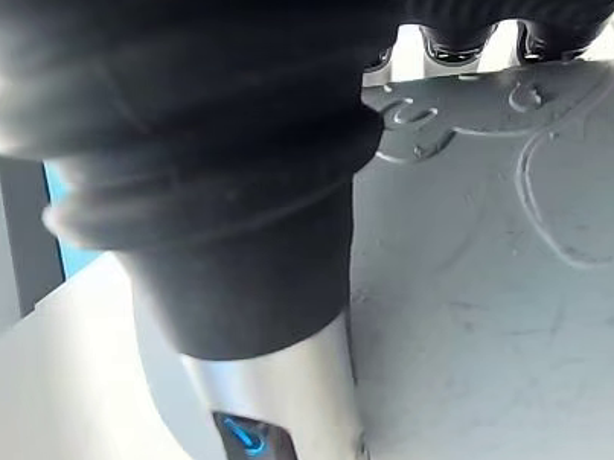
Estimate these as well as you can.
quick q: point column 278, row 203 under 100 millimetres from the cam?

yes

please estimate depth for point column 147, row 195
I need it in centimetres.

about 6.1 centimetres

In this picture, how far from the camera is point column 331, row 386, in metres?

about 0.081 metres

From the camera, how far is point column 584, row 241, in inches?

about 3.4 inches

